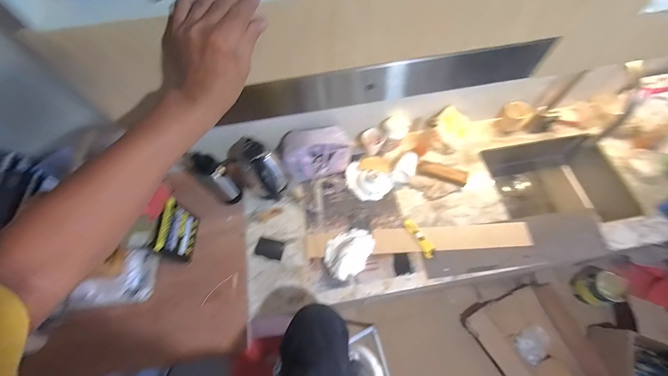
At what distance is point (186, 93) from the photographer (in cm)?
29.9

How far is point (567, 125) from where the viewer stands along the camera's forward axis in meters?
1.08

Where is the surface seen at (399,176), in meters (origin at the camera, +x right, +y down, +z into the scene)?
(0.240, -0.042, 1.032)

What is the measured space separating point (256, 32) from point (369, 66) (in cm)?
17.1

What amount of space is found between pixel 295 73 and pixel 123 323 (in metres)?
0.99

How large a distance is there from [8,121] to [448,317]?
193.4 centimetres

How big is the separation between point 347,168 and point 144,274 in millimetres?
772

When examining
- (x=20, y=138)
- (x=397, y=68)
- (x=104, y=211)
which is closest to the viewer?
(x=104, y=211)

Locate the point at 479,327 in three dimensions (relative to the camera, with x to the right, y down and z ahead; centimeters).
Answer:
(77.9, 74.7, 152.0)

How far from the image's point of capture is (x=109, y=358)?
2.976ft

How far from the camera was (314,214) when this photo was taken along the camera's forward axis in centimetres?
100.7

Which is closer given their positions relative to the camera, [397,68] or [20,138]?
[397,68]

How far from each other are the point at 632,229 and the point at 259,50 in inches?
50.86

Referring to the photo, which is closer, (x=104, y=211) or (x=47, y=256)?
(x=47, y=256)

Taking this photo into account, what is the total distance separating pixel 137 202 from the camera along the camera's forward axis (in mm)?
291

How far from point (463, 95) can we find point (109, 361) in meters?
1.49

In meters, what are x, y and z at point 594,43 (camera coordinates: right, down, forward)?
(0.416, -0.230, 0.454)

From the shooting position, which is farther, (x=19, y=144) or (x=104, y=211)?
(x=19, y=144)

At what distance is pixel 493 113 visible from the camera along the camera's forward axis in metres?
1.10

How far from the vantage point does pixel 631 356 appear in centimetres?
133.5

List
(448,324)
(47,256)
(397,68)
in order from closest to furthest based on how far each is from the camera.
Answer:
1. (47,256)
2. (397,68)
3. (448,324)

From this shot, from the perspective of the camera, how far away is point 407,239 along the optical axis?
37.60 inches

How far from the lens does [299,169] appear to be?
3.271ft
